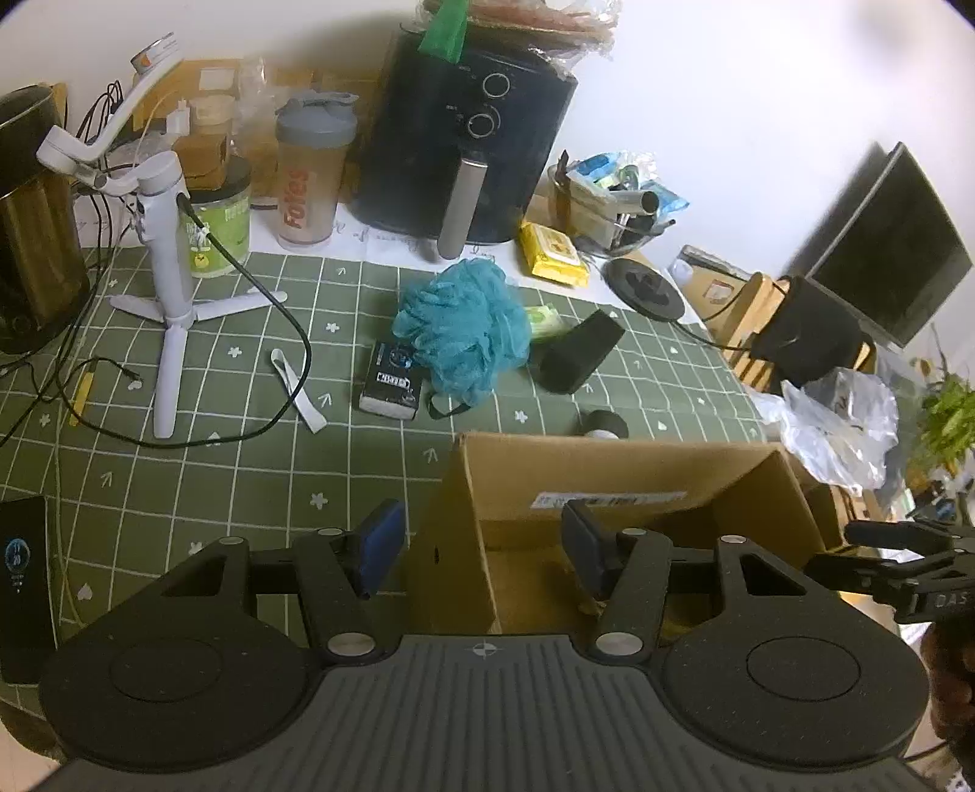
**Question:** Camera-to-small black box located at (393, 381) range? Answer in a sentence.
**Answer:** In camera coordinates, the small black box located at (393, 381) has a depth of 15.6 in.

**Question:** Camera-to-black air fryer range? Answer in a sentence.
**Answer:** In camera coordinates, the black air fryer has a depth of 18.2 in.

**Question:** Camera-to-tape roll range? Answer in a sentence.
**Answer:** In camera coordinates, the tape roll has a depth of 18.1 in.

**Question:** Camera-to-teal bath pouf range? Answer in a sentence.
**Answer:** In camera coordinates, the teal bath pouf has a depth of 15.5 in.

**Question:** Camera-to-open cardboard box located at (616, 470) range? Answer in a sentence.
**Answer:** In camera coordinates, the open cardboard box located at (616, 470) has a depth of 10.5 in.

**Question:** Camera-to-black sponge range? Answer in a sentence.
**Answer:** In camera coordinates, the black sponge has a depth of 17.7 in.

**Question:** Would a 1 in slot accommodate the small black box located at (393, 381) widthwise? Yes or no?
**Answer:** no

